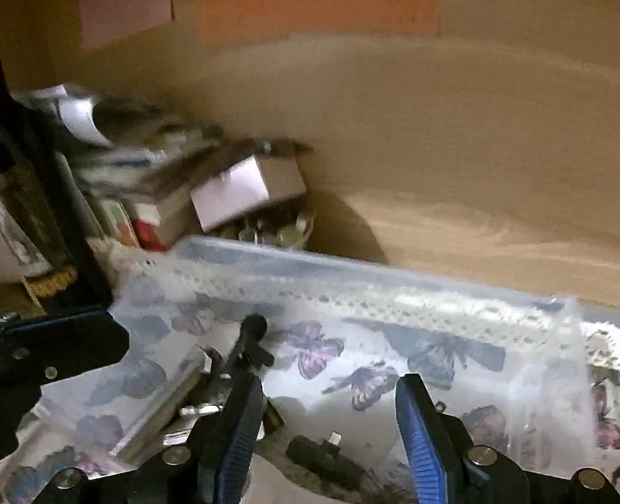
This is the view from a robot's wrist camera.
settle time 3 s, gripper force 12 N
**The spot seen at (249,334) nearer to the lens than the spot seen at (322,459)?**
no

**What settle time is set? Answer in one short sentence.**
The settle time is 3 s.

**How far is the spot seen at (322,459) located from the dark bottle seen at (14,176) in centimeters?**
about 29.7 centimetres

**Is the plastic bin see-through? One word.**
Yes

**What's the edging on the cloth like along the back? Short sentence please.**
It has a cream lace trim with small holes in it.

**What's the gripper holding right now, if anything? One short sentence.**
The gripper isn't holding anything; its fingers are open.

